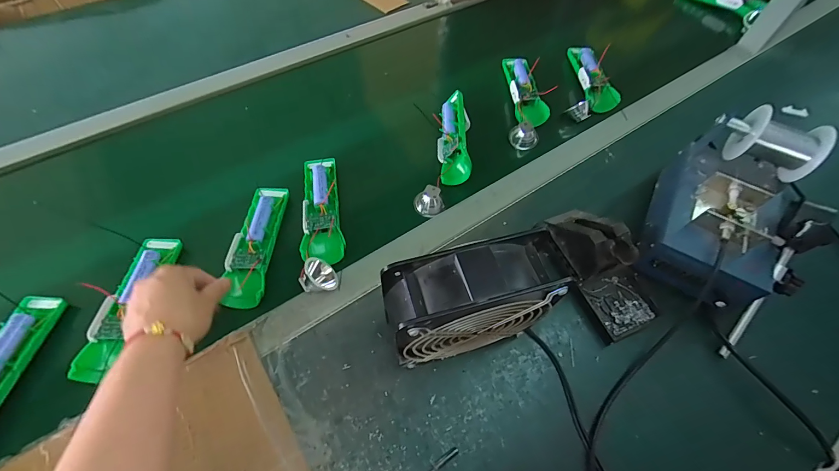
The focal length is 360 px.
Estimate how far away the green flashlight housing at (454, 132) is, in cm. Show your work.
Endpoints: (454, 91), (458, 185)
Real span ≈ 13.6 cm
Span in the image = √((458 - 454)² + (185 - 91)²) = 94 px
Depth = focal length × real span / span in the image = 360 × 13.6 / 94 = 52.1 cm
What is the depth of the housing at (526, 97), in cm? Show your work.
Endpoints: (517, 58), (535, 127)
Real span ≈ 11.6 cm
Span in the image = √((535 - 517)² + (127 - 58)²) = 71 px
Depth = focal length × real span / span in the image = 360 × 11.6 / 71 = 58.8 cm
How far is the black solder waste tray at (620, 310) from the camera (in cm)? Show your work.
Endpoints: (599, 275), (633, 334)
Real span ≈ 8.0 cm
Span in the image = √((633 - 599)² + (334 - 275)²) = 68 px
Depth = focal length × real span / span in the image = 360 × 8.0 / 68 = 42.4 cm
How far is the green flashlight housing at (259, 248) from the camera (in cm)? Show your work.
Endpoints: (266, 187), (235, 309)
Real span ≈ 15.3 cm
Span in the image = √((266 - 235)² + (309 - 187)²) = 126 px
Depth = focal length × real span / span in the image = 360 × 15.3 / 126 = 43.7 cm
